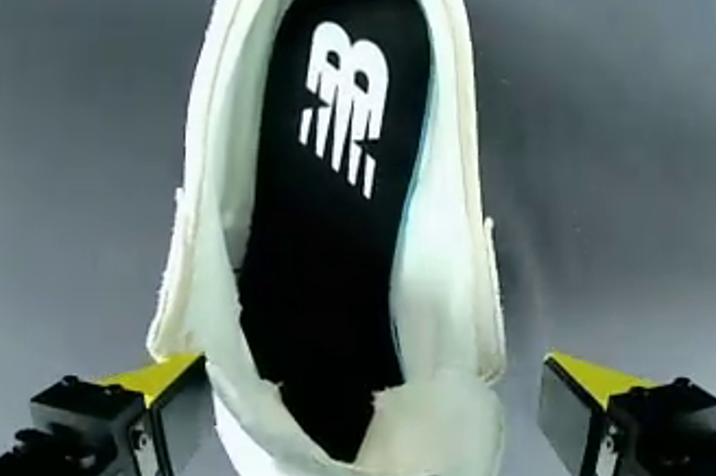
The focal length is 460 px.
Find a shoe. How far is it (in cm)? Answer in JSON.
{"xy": [332, 289], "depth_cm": 16.9}
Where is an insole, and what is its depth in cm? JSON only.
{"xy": [352, 51], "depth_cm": 15.1}
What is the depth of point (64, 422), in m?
0.058
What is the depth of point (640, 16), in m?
0.202
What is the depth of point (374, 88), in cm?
15.4
